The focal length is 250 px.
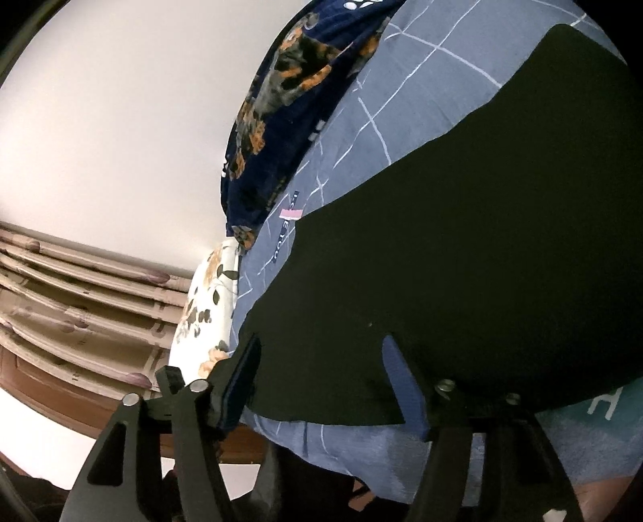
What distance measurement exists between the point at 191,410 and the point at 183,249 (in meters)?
1.140

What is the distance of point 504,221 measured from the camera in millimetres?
95

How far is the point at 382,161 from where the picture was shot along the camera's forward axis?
0.710 ft

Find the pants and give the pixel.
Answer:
[461, 261]

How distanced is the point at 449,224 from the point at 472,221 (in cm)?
1.5

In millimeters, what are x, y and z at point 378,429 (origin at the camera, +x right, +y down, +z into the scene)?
(40, 106, 141)

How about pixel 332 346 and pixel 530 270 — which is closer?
pixel 530 270

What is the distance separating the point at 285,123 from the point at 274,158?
0.084 m

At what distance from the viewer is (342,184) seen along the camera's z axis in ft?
0.922

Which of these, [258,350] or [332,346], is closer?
[258,350]

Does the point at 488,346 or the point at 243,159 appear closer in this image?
the point at 488,346

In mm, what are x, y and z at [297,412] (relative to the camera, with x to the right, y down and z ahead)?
(-24, 145, 228)

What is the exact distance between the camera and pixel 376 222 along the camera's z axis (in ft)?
0.614

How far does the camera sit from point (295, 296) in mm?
295

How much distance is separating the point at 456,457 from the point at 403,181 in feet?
0.562

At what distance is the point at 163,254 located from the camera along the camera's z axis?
104.2 centimetres

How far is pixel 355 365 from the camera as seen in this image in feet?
0.575

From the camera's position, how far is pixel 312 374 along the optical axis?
224 millimetres
